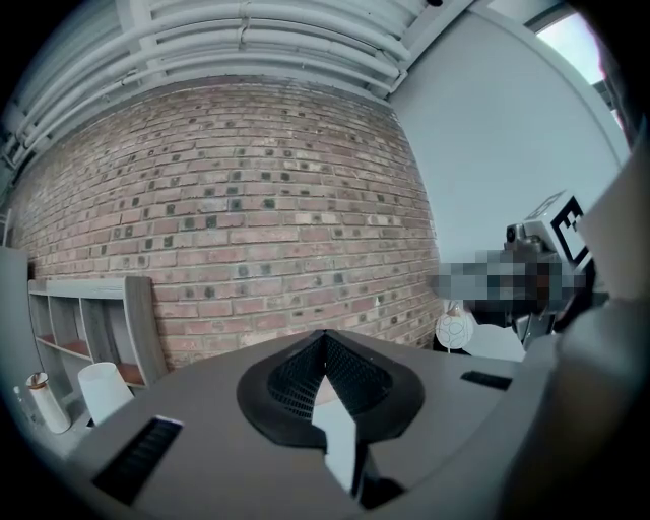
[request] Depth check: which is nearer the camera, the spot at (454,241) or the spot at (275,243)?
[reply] The spot at (275,243)
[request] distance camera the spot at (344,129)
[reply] 0.687 meters
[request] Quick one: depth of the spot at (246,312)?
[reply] 0.451 meters
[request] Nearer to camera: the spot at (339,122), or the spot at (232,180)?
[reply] The spot at (232,180)
